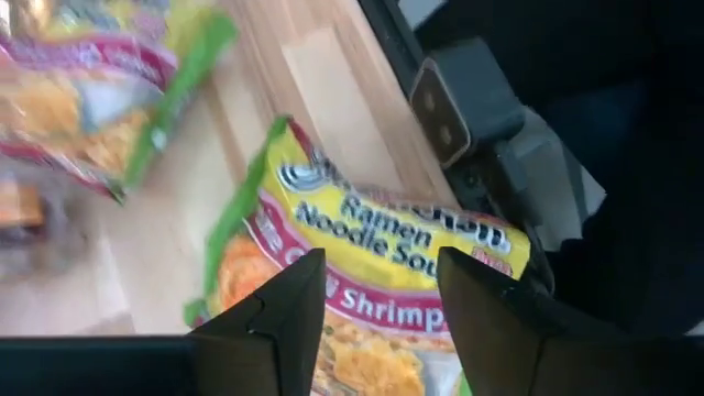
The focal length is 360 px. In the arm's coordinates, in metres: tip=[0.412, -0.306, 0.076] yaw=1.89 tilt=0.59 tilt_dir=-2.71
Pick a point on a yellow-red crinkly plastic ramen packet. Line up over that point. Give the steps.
Yellow-red crinkly plastic ramen packet: pixel (374, 264)
Where the gripper would land: (386, 269)
Error right in the picture ≈ -0.004 m
Error up in the picture ≈ 0.003 m
Picture right, in the arm's axes = (cos(yaw), sin(yaw)) = (cos(1.89), sin(1.89)) = (-0.314, 0.949)
Picture up, in the arm's axes = (-sin(yaw), cos(yaw)) = (-0.949, -0.314)
Move = error right × picture right + error up × picture up = -0.004 × (-0.314, 0.949) + 0.003 × (-0.949, -0.314) = (-0.002, -0.005) m
New position = tip + move = (0.412, -0.306) + (-0.002, -0.005) = (0.410, -0.311) m
Length of the move = √((-0.002)² + (-0.005)²) = 0.005 m
Lined up already (within 0.02 m)? 0.005 < 0.02, so yes
